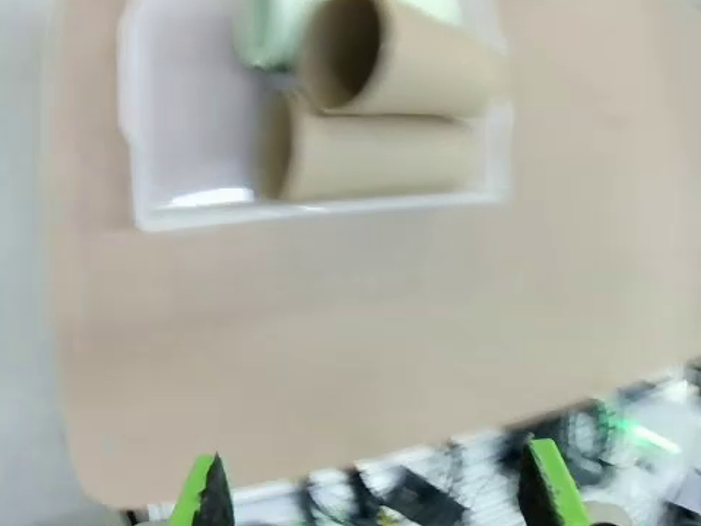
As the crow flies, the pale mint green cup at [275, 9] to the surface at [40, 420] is 53.2cm.
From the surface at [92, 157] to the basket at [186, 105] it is 8.4cm.
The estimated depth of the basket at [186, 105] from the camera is 39.6cm.
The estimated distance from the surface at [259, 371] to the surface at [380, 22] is 29.4cm.
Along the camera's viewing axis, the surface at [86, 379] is 38.0cm out.
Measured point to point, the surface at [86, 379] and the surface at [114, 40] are 27.1cm apart.
